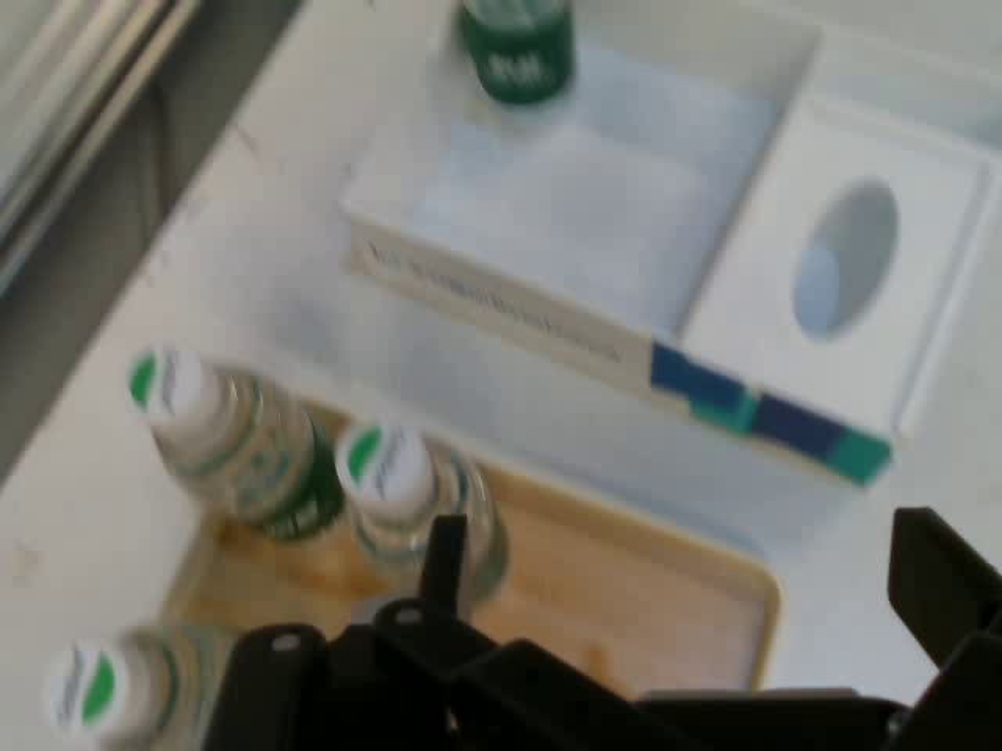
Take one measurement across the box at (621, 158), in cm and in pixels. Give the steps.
Actual size: about 30.0 cm
Endpoints: (419, 77), (961, 295)
Size in the image = sqrt((961 - 419)^2 + (295 - 77)^2) = 584 px
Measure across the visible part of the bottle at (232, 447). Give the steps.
Actual size: about 5.6 cm
Endpoints: (205, 500), (268, 382)
Size in the image = sqrt((268 - 205)^2 + (500 - 382)^2) = 134 px
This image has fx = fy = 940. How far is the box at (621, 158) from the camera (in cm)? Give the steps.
Depth = focal length * actual size / size in the image = 940 * 30.0 / 584 = 48.3 cm
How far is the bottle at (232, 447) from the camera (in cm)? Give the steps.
Depth = focal length * actual size / size in the image = 940 * 5.6 / 134 = 39.3 cm
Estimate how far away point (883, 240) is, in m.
0.452
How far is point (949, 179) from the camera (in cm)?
45.1
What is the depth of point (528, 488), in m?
0.502
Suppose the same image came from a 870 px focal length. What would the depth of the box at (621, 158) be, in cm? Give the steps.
Depth = focal length * actual size / size in the image = 870 * 30.0 / 584 = 44.7 cm
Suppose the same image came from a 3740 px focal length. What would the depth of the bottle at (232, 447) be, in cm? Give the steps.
Depth = focal length * actual size / size in the image = 3740 * 5.6 / 134 = 156.3 cm
